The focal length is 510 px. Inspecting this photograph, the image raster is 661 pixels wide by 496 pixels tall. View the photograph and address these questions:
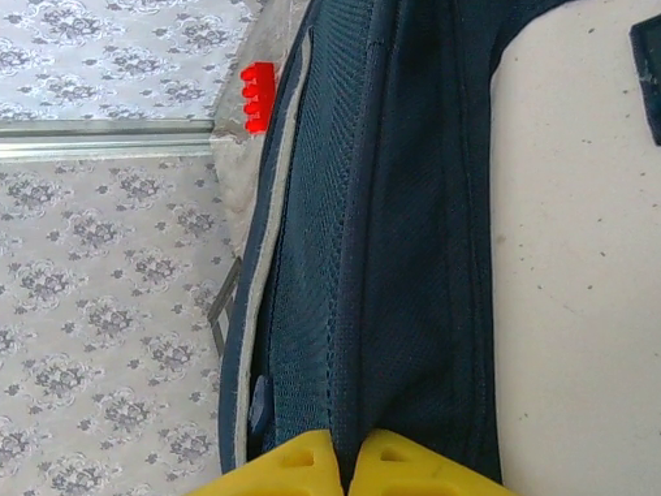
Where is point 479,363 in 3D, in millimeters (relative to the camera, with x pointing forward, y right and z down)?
(98, 29, 23)

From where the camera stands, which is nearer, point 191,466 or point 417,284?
point 417,284

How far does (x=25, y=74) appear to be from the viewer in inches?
21.65

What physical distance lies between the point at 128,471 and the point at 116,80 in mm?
457

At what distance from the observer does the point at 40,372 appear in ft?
1.908

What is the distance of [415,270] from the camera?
97 mm

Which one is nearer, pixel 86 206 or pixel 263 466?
pixel 263 466

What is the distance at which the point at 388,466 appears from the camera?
7.5cm

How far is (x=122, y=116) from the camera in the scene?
671mm

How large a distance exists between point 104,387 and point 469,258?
1.995ft

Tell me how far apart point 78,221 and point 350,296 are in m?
0.648

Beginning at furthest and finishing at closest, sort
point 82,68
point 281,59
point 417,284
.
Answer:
point 82,68 → point 281,59 → point 417,284

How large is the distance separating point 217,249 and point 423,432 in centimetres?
64.7

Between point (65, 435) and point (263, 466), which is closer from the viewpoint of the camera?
point (263, 466)

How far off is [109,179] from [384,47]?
659mm

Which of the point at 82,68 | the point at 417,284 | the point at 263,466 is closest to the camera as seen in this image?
the point at 263,466

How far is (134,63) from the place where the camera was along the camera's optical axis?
574 mm

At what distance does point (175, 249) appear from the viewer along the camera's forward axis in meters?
0.691

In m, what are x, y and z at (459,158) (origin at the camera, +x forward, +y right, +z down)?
(0.105, 0.027, -0.019)

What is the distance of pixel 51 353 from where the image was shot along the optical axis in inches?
23.30

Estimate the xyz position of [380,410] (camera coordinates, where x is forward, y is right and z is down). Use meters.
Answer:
(0.088, 0.009, 0.028)

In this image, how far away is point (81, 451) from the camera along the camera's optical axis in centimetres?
57.5

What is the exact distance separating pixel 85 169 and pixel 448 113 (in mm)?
665
